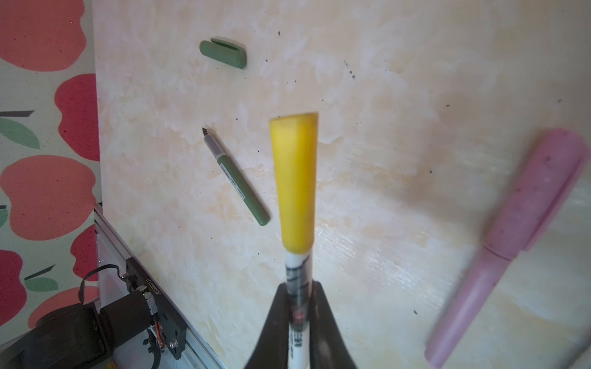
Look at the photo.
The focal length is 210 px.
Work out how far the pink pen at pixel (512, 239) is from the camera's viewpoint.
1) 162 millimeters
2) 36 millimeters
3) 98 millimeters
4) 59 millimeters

3

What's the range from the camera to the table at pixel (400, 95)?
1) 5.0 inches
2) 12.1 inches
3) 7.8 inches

1

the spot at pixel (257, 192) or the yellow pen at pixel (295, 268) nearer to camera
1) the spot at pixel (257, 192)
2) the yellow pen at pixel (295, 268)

2

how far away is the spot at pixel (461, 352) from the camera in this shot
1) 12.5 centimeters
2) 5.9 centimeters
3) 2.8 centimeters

1

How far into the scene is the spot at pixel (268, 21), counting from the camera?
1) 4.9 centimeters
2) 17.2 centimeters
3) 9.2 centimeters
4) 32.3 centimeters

2

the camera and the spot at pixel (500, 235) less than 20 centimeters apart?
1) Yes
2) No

1

